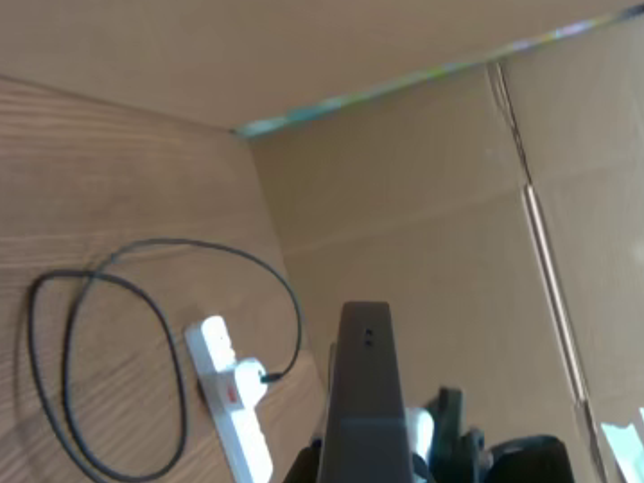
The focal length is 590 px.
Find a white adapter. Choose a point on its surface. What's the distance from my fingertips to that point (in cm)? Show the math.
Where the fingertips would meet: pixel (364, 478), depth ≈ 9.5 cm
White adapter: pixel (232, 385), depth ≈ 63.4 cm
Forward = object depth - fingertip depth = 63.4 - 9.5 = 53.9 cm
Right of the fingertips ≈ -15.0 cm
Down from the fingertips ≈ 8.9 cm
Distance = √(forward² + right² + down²) = √(53.9² + (-15.0)² + 8.9²) = 56.7 cm
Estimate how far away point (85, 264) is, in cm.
51.8
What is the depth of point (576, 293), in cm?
96.7
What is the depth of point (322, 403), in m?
1.03
